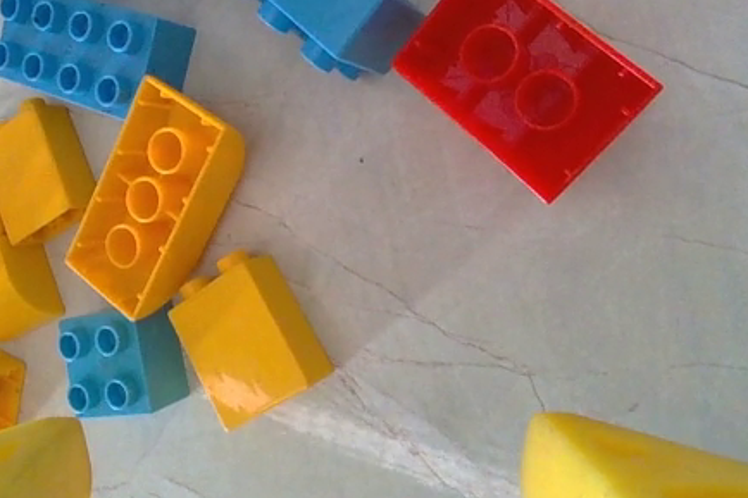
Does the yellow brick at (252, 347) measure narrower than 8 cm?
yes
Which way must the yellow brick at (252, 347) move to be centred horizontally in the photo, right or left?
right
